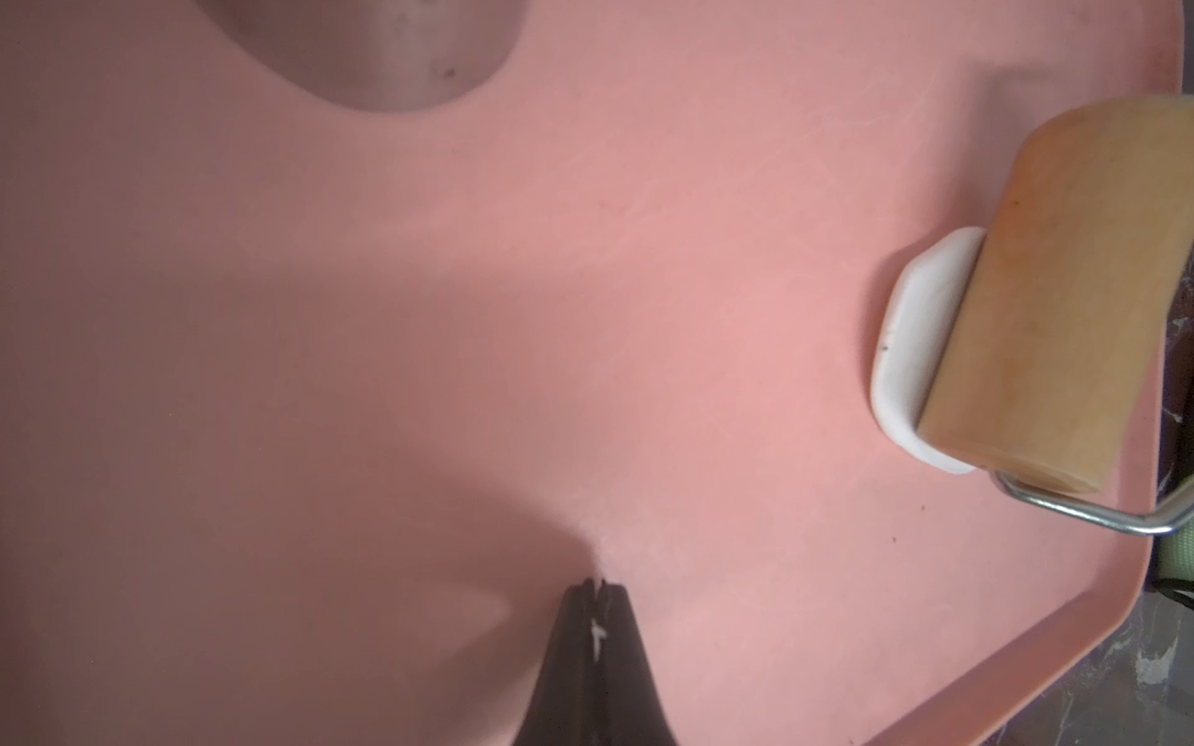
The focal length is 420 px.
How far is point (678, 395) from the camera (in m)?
0.103
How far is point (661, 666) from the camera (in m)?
0.108
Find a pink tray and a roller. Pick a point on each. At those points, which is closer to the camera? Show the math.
Pink tray: at (408, 368), depth ≈ 8.0 cm
Roller: at (1022, 332), depth ≈ 11.2 cm
Depths: 8.0 < 11.2
Closer to the camera: pink tray
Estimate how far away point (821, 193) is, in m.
0.115
